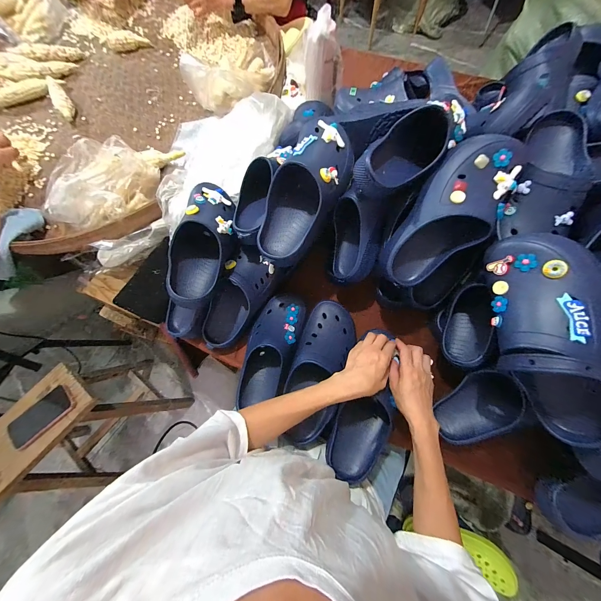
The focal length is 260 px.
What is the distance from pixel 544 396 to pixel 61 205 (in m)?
1.038

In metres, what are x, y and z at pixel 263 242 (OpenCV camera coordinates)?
(-0.069, -0.109, 0.494)

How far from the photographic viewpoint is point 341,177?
0.483m

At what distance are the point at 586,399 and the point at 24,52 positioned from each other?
1717 millimetres

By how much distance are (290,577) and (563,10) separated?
1743mm

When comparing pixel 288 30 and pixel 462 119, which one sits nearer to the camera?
pixel 462 119

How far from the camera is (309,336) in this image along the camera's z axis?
1.781 feet

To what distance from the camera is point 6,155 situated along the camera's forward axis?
0.704 metres

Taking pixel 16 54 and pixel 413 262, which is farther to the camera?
pixel 16 54

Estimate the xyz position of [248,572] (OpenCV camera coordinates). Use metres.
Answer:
(-0.035, 0.187, 0.181)

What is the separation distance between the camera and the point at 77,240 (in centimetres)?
61.7

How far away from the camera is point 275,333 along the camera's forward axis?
555 millimetres

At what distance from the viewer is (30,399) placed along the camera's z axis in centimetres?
73.1

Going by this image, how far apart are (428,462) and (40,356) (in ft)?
5.278

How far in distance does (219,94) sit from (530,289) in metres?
0.883

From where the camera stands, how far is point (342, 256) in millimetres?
569

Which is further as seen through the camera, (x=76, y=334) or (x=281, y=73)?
(x=76, y=334)

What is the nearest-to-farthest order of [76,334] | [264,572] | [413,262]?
[264,572] < [413,262] < [76,334]

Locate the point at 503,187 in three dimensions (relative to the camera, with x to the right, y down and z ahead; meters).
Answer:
(0.321, -0.179, 0.416)

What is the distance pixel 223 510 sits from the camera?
22.9 cm

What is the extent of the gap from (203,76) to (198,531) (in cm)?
93.2

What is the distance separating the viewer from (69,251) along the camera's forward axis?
0.640 metres

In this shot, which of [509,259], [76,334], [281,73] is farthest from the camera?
[76,334]
